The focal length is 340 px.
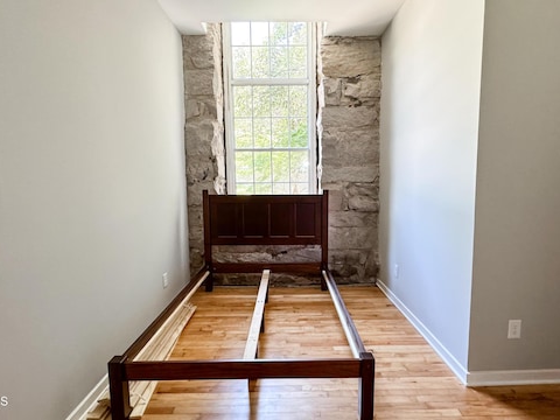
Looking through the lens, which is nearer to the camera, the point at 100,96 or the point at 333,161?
the point at 100,96

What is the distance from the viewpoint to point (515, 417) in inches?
67.8

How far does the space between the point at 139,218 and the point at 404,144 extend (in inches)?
92.1

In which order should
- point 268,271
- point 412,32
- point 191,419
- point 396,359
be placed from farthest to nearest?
1. point 268,271
2. point 412,32
3. point 396,359
4. point 191,419

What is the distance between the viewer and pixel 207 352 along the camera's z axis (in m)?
2.46

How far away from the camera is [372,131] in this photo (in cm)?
381

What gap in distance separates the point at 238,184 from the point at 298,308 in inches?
68.6

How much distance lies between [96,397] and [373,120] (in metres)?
3.47

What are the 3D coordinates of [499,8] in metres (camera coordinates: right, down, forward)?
(1.19, -1.09, 1.79)

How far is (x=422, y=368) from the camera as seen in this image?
7.16 ft

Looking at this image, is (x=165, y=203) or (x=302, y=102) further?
(x=302, y=102)

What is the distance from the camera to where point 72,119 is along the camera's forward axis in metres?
1.74

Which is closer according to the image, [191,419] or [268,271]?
[191,419]

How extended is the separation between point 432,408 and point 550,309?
93 cm

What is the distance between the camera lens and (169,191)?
3326 millimetres

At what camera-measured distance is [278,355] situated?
7.81 feet

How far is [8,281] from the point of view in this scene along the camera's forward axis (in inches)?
53.2

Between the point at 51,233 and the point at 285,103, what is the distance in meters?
3.07

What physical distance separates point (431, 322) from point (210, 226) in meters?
2.33

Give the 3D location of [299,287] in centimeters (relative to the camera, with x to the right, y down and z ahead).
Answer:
(23, 91, 397)

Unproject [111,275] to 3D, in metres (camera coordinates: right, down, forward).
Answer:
(-1.03, 0.40, 2.11)

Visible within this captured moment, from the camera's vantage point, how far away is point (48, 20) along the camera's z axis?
5.13ft

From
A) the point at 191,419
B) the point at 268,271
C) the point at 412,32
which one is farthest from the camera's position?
the point at 268,271
